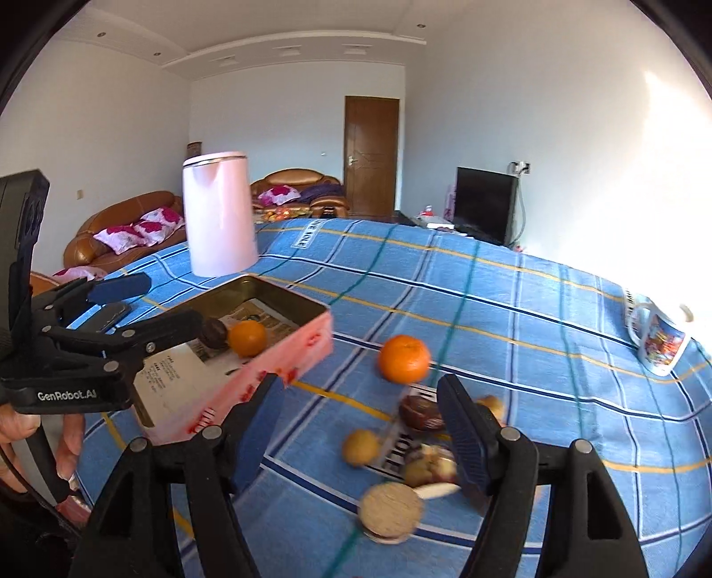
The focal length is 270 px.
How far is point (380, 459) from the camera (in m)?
0.170
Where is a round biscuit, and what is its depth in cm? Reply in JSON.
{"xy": [390, 511], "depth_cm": 11.3}
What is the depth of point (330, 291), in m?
0.387
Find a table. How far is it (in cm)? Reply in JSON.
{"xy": [534, 311], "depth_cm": 33.9}
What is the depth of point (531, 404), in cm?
20.4
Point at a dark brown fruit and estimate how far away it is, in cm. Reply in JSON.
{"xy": [213, 333], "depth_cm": 26.0}
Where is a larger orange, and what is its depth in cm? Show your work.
Location: (404, 358)
Edge pixels: (378, 353), (430, 367)
Span in the image = sqrt((430 - 378)^2 + (367 - 353)^2) = 54 px
Real span ≈ 4.7 cm
Depth = focal length * real span / span in the image = 270 * 4.7 / 54 = 23.5 cm
